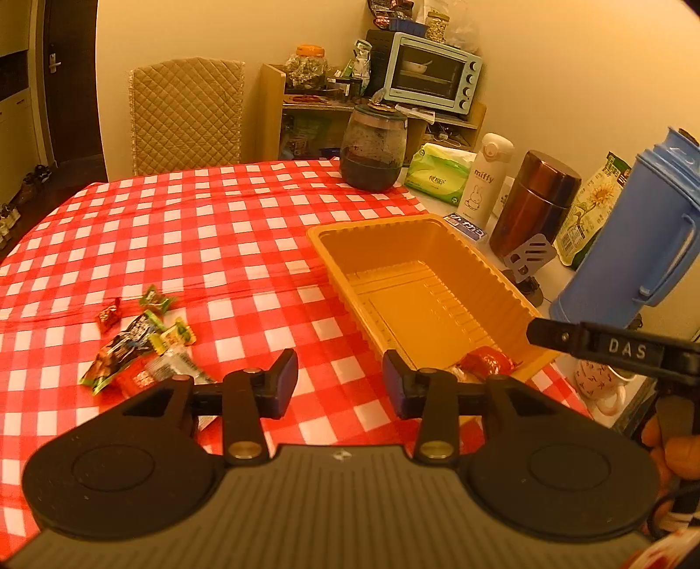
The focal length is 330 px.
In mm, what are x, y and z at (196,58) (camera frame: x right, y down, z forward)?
(-500, -753, 866)

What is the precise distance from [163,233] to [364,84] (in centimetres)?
106.8

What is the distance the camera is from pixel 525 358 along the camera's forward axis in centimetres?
33.5

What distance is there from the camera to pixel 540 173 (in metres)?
0.428

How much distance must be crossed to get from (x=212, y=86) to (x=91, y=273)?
2.957 ft

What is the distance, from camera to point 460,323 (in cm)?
39.4

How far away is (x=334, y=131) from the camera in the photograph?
142.4 centimetres

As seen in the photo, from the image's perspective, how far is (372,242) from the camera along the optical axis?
424 mm

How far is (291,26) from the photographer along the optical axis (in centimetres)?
104.4

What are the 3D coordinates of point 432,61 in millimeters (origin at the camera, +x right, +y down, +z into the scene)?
(372, -875, 1082)

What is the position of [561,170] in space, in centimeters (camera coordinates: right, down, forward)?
(35.6, -17.1, 41.8)

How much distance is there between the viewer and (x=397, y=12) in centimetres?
106.2

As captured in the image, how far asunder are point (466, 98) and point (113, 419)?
1.532 meters

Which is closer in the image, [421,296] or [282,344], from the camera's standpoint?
[282,344]

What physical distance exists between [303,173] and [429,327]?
418 mm

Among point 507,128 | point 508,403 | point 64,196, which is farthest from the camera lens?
point 64,196

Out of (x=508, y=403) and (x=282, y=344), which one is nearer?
(x=508, y=403)

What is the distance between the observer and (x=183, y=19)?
2.827 ft

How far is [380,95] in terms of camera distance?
1126 mm

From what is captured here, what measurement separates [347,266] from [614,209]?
1.266 feet

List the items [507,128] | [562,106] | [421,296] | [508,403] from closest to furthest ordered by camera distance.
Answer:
[508,403]
[421,296]
[562,106]
[507,128]

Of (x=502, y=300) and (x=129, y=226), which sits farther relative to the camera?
(x=129, y=226)

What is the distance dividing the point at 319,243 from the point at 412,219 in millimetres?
154
